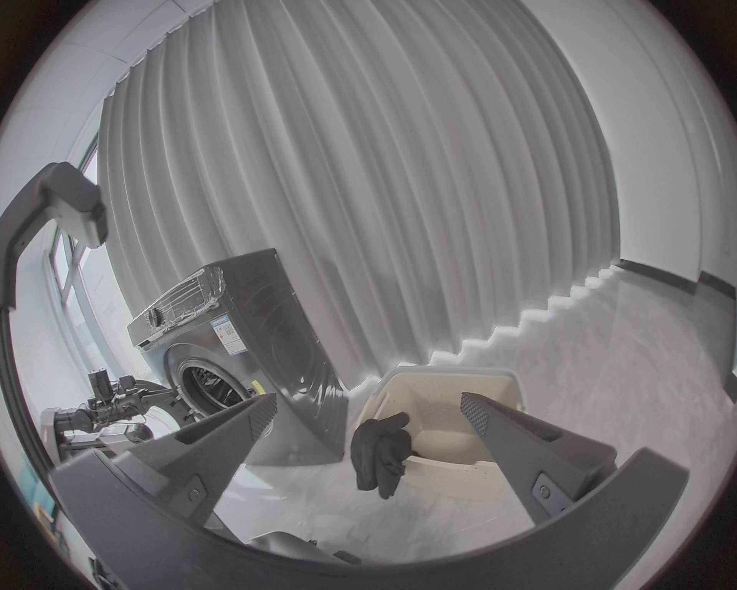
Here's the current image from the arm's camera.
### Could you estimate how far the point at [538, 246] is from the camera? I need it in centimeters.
81.5

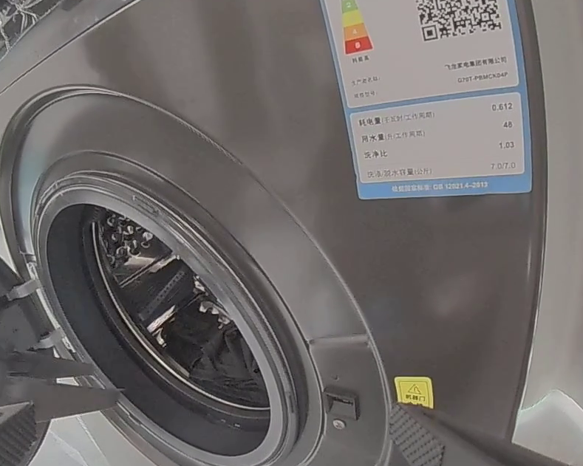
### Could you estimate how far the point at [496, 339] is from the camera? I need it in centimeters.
16.1

